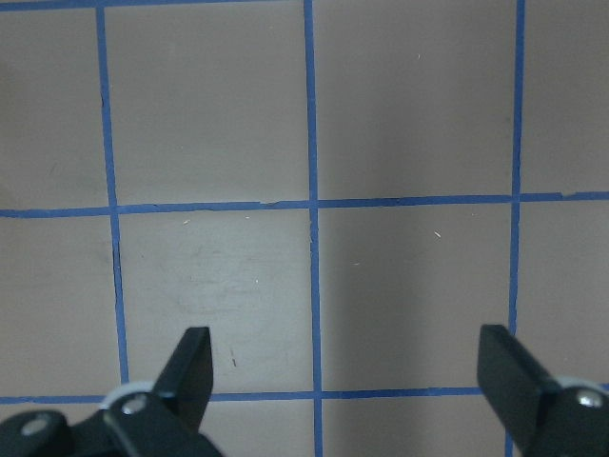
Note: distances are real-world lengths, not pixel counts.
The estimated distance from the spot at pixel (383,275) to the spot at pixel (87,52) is 17.0 inches.
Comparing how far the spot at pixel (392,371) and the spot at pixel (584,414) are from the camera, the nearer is the spot at pixel (584,414).
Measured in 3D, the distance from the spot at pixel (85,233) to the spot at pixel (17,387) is 8.5 inches.
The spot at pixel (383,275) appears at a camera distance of 21.1 inches.
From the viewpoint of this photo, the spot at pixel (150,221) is 20.9 inches away.
